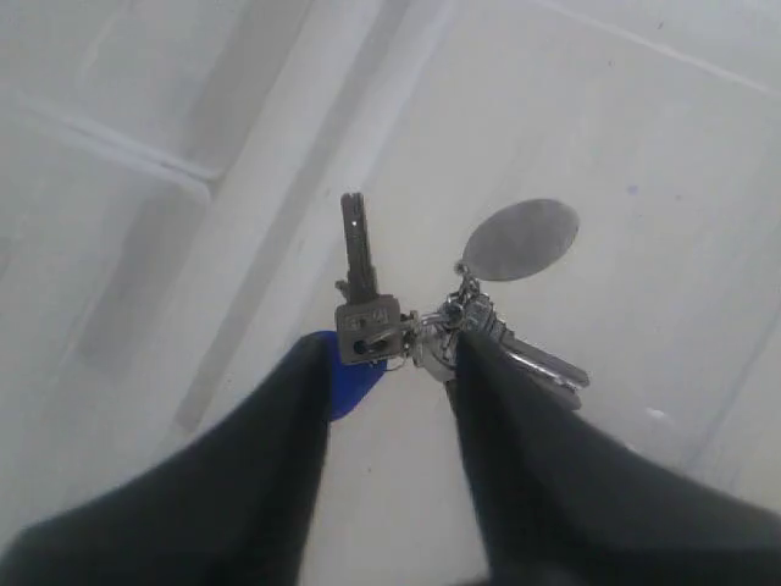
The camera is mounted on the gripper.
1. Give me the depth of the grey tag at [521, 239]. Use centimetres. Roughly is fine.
Approximately 28cm
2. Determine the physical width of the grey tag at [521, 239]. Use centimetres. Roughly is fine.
Approximately 3cm
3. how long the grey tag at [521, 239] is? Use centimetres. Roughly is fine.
Approximately 6cm
